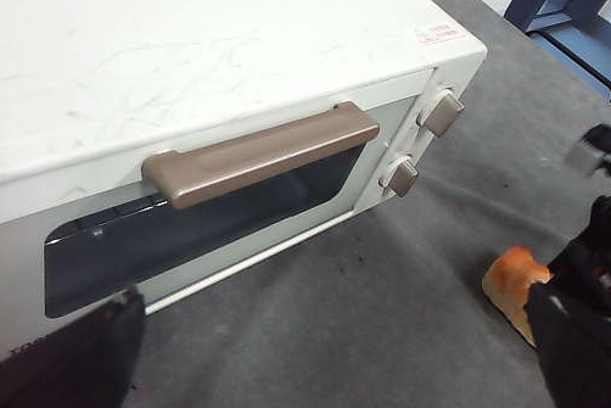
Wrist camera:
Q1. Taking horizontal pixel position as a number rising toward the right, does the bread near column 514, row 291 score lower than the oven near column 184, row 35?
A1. no

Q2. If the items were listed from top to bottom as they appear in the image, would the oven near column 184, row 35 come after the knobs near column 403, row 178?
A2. no

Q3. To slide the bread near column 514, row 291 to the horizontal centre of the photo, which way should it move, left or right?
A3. left

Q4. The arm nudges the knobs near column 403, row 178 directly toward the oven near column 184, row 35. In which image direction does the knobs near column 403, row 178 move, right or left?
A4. left

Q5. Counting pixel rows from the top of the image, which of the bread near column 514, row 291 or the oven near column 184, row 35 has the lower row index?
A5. the oven

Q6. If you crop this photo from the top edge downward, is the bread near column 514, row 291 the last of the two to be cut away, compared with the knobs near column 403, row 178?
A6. yes

